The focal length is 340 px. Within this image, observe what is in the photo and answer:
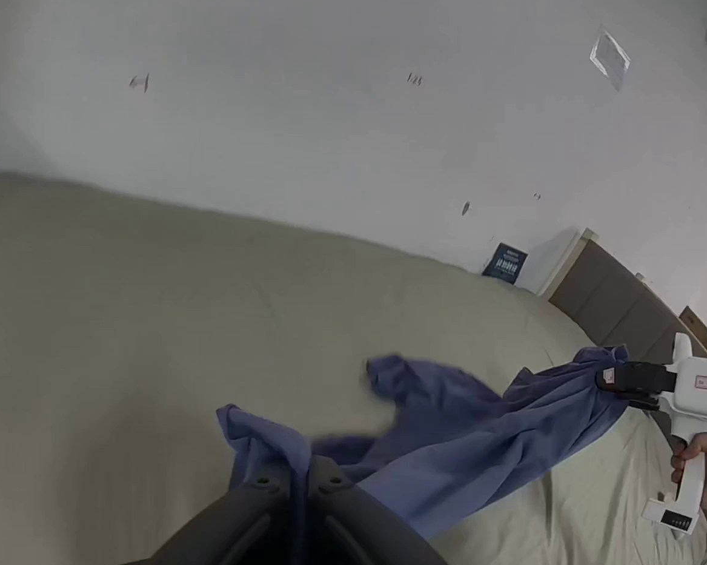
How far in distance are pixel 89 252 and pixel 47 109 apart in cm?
50.7

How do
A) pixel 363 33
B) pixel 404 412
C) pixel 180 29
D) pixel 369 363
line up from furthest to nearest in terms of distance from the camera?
pixel 363 33 > pixel 180 29 > pixel 369 363 > pixel 404 412

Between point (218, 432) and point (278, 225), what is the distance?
588 millimetres

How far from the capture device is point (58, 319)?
1.041 feet

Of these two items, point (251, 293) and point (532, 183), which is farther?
point (532, 183)

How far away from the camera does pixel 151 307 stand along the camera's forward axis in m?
0.41

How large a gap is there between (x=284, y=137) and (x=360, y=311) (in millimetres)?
482

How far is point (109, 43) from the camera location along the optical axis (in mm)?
530

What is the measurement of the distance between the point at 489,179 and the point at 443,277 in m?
0.37

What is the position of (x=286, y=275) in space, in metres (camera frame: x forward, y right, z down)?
(0.626, -0.124, -0.014)

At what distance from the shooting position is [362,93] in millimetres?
788

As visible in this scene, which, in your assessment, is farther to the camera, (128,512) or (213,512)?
(128,512)

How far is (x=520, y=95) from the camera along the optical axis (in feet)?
2.91

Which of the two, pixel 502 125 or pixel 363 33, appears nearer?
pixel 363 33

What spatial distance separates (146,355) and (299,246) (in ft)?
1.51

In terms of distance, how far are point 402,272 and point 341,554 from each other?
32.17 inches

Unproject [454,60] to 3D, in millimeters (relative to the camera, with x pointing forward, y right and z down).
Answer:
(790, 286, -595)

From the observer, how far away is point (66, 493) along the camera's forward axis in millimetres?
180

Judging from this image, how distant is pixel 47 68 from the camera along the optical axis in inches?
19.31

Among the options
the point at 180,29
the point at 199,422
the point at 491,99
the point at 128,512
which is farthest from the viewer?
the point at 491,99

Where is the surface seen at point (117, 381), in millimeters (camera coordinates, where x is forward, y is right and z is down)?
(298, -252, 103)

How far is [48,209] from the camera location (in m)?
0.49

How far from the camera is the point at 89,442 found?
0.23 meters
